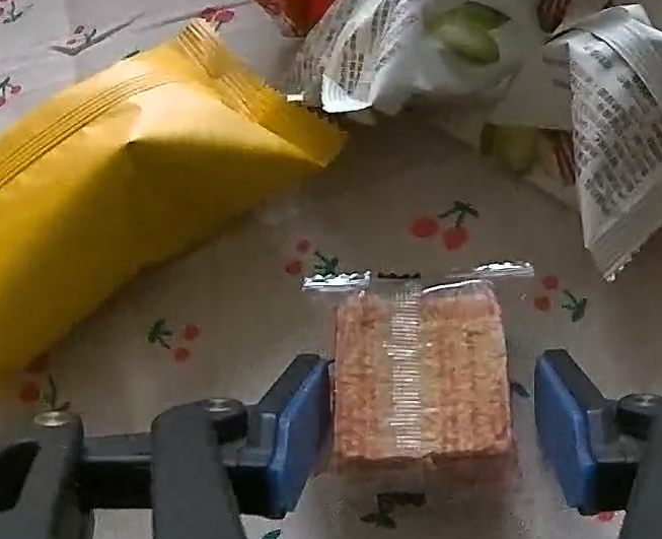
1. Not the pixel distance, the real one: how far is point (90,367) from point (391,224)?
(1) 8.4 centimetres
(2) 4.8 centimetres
1
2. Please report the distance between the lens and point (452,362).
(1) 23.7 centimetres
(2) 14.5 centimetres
2
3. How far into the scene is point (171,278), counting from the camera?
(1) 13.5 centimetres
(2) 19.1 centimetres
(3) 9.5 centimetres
2
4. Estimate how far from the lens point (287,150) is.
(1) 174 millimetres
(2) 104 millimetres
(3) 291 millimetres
1
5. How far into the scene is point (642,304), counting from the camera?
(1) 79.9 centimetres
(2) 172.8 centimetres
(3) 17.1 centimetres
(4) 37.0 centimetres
3
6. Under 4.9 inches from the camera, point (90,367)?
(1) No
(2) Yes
1
